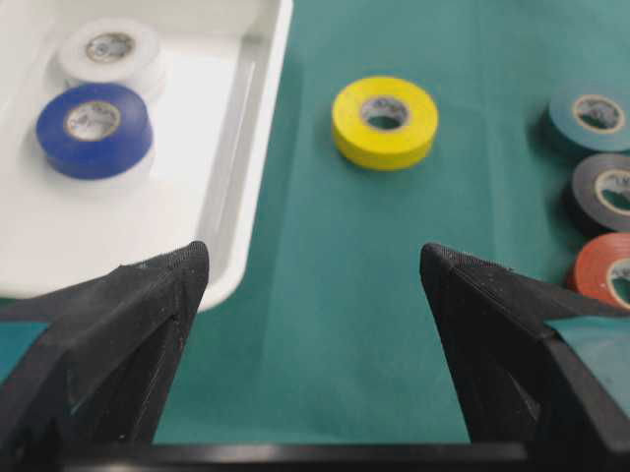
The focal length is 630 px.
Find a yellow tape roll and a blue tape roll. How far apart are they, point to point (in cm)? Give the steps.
Yellow tape roll: pixel (386, 118), depth ~ 46.7 cm
Blue tape roll: pixel (94, 132), depth ~ 44.5 cm
Offset in the image plane ~ 21.1 cm
Depth offset = 46.7 - 44.5 = 2.2 cm
Distance = sqrt(offset in the image plane**2 + depth offset**2) = sqrt(21.1**2 + 2.2**2) = 21.2 cm
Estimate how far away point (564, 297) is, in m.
0.11
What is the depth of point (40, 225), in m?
0.41
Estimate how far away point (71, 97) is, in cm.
44.3
